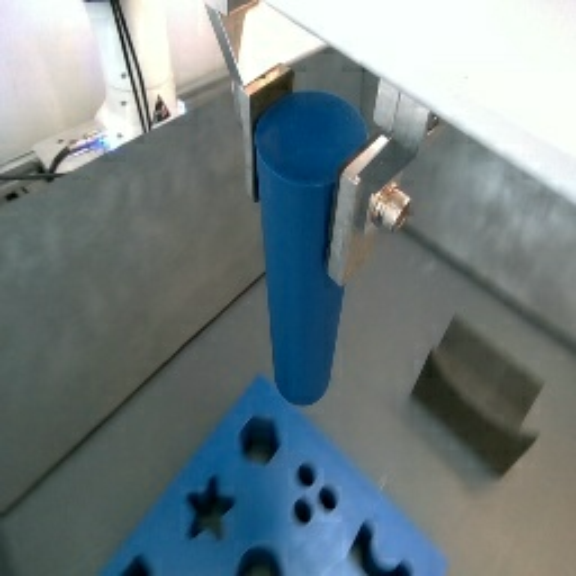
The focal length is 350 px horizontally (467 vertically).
- How much distance lies between the point at x=536, y=523 and the point at x=509, y=464, point to point?
A. 0.052 m
B. 0.102 m
C. 0.026 m
- A
- Looking at this photo, what's the depth of the point at x=446, y=460?
A. 0.210 m
B. 0.106 m
C. 0.416 m
- C
- How far from the camera would you say the point at x=291, y=480 is?
A. 0.217 m
B. 0.136 m
C. 0.549 m
D. 0.345 m
- D
- Depth to the point at x=156, y=208, please.
A. 0.459 m
B. 0.265 m
C. 0.796 m
- A
- What depth would a depth sensor at the camera report for the point at x=556, y=318?
A. 0.296 m
B. 0.521 m
C. 0.168 m
- B
- Any idea how far the point at x=385, y=493 is from the point at x=556, y=318?
A. 0.198 m
B. 0.063 m
C. 0.111 m
D. 0.351 m
- D
- What's the z-distance of the point at x=509, y=464 from the camera?
A. 3.636 m
B. 1.729 m
C. 0.391 m
D. 0.822 m
- C
- What distance is there between the point at x=446, y=460 and the point at x=156, y=208?
A. 0.431 m
B. 0.758 m
- A
